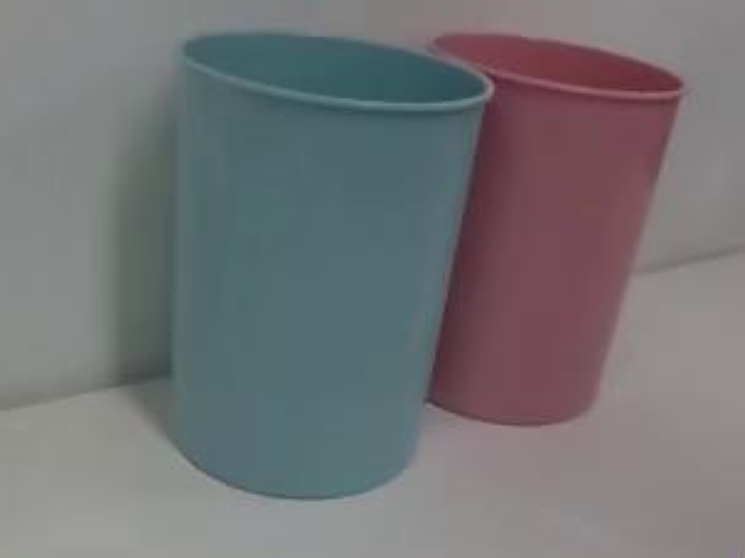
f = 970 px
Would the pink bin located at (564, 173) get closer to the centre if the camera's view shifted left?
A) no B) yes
A
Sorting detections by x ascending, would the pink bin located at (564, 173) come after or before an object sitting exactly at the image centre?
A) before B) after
B
